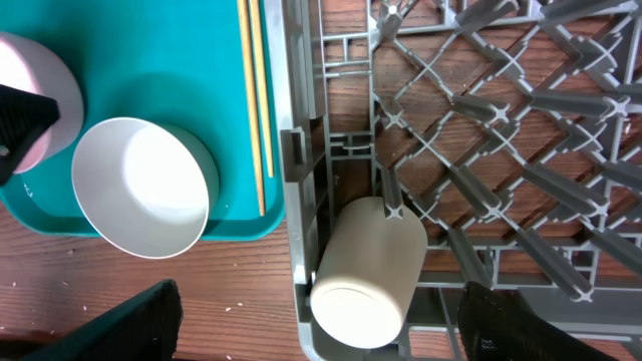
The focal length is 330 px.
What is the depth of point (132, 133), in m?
0.281
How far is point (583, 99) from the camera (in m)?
0.170
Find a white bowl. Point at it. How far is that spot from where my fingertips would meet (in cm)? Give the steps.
Where the fingertips would meet: at (317, 298), depth ≈ 9.5 cm
White bowl: at (143, 168), depth ≈ 30.2 cm
Forward = object depth - fingertip depth = 30.2 - 9.5 = 20.7 cm
Right of the fingertips ≈ -16.2 cm
Down from the fingertips ≈ -4.4 cm
Straight-line distance = sqrt(forward^2 + right^2 + down^2) = sqrt(20.7^2 + (-16.2)^2 + (-4.4)^2) = 26.7 cm
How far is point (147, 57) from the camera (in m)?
0.275
